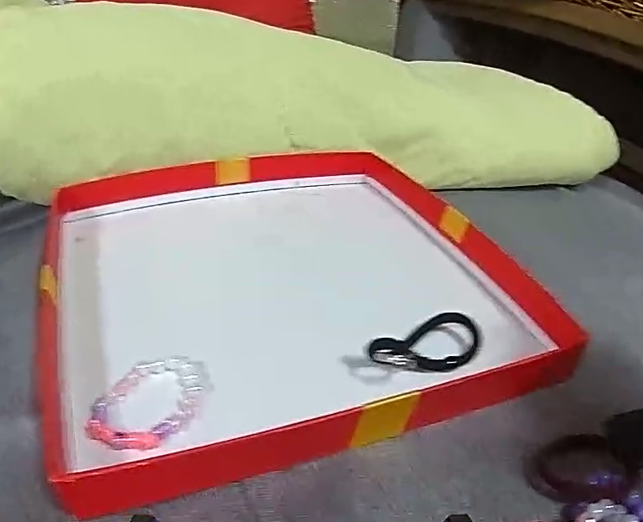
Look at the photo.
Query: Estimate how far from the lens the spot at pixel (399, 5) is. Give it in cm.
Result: 104.5 cm
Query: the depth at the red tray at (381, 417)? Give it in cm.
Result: 20.6 cm
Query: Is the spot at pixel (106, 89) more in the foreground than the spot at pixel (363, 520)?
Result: No
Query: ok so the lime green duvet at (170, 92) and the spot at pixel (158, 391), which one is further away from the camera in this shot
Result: The lime green duvet at (170, 92)
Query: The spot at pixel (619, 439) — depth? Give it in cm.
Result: 19.2 cm
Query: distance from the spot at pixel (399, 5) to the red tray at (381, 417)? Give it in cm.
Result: 107.0 cm
